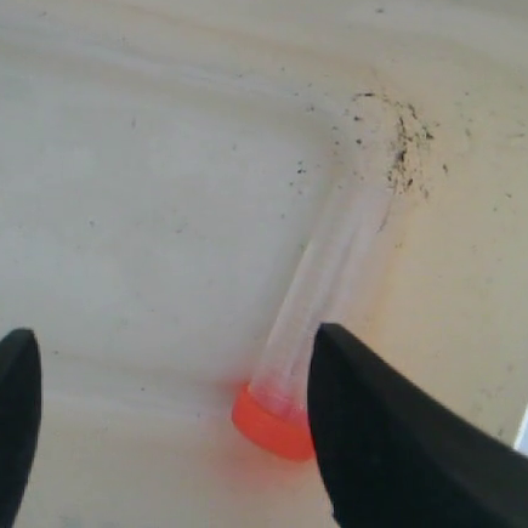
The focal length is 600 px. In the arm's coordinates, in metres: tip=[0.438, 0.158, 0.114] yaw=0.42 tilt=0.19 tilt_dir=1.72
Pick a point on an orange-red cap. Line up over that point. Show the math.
Orange-red cap: at (273, 425)
Where the gripper would land: (156, 241)
Error right in the image ≈ 0.047 m
Error up in the image ≈ -0.069 m
Image right, in the arm's axes = (cos(yaw), sin(yaw)) = (cos(0.42), sin(0.42)) = (0.913, 0.408)
Image up, in the arm's axes = (-sin(yaw), cos(yaw)) = (-0.408, 0.913)
Move = error right · image right + error up · image up = 0.047 · (0.913, 0.408) + (-0.069) · (-0.408, 0.913) = (0.071, -0.044) m
Goal = tip + move = (0.438, 0.158) + (0.071, -0.044) = (0.509, 0.114) m
Distance to move = √(0.071² + (-0.044)²) = 0.084 m
Lined up already (within 0.02 m)? 0.084 ≥ 0.02, so no
